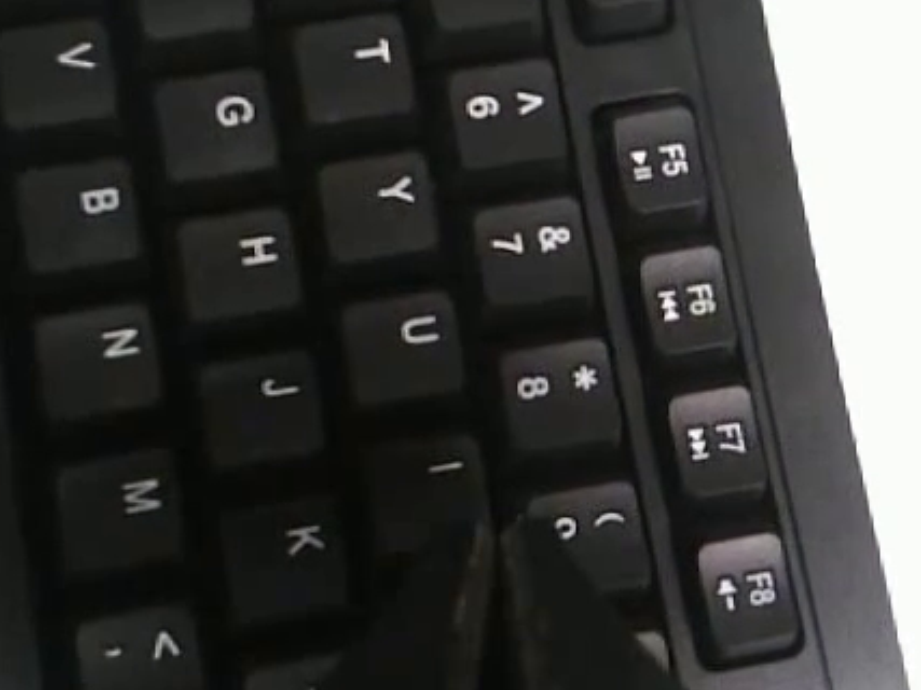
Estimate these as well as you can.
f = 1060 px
<question>Can you tell me the distance from the gripper's fingers to the keyboard @ column 333, row 242?</question>
<answer>The gap between the jaw tips and the keyboard @ column 333, row 242 is about 56 mm.</answer>
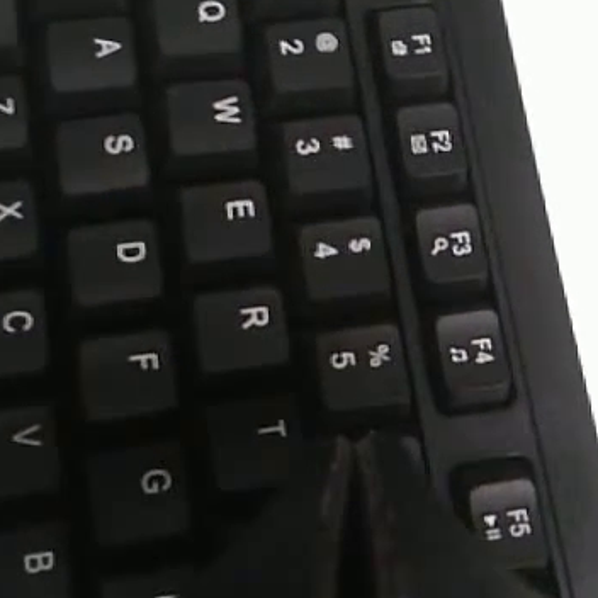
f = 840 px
<question>Can you tell me the distance from the gripper's fingers to the keyboard @ column 175, row 206?</question>
<answer>The gap between the jaw tips and the keyboard @ column 175, row 206 is about 63 mm.</answer>
